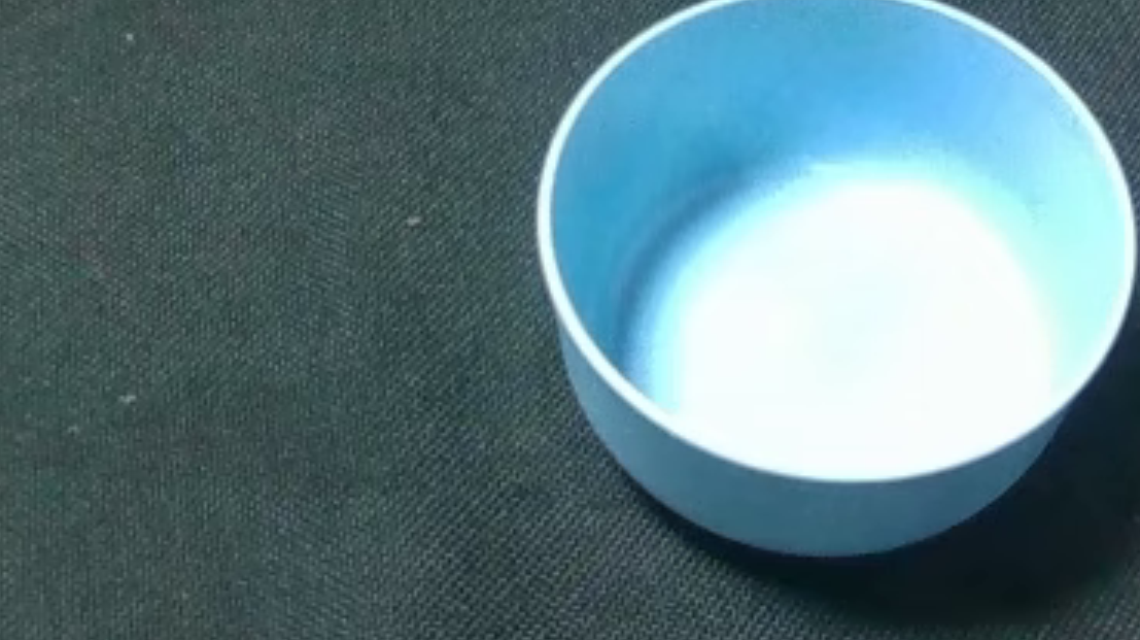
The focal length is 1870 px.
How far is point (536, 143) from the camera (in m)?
0.427
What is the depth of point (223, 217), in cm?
41.8
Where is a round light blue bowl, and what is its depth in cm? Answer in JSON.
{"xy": [835, 217], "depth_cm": 41.3}
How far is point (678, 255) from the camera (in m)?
0.409
